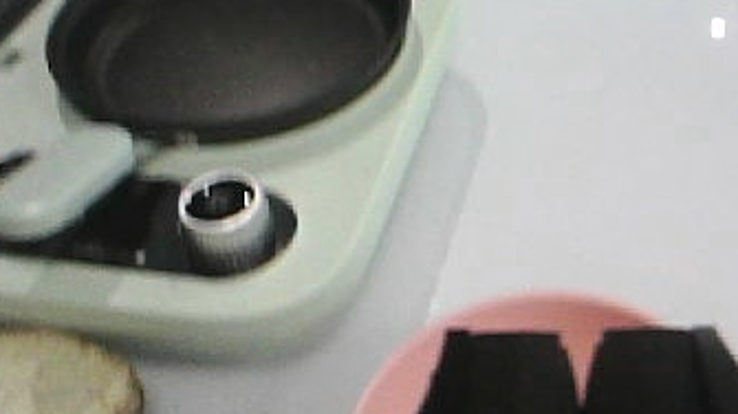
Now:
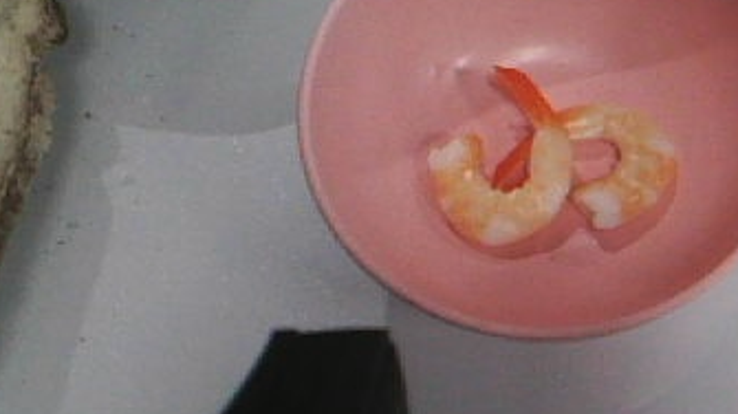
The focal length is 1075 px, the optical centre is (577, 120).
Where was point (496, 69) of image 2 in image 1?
out of view
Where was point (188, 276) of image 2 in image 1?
out of view
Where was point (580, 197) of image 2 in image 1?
out of view
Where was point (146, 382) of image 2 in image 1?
out of view
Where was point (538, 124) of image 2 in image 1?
out of view
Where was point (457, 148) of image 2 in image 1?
out of view
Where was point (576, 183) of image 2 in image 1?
out of view
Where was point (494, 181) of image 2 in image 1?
out of view
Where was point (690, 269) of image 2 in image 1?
out of view
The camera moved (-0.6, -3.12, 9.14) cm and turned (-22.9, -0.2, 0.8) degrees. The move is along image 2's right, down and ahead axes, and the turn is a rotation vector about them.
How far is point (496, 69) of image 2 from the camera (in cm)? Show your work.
Match in image 1: out of view, so can't triangulate
Depth by eye ≈ 33.4 cm
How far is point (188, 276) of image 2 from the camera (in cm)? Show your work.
Match in image 1: out of view, so can't triangulate
Depth by eye ≈ 33.0 cm
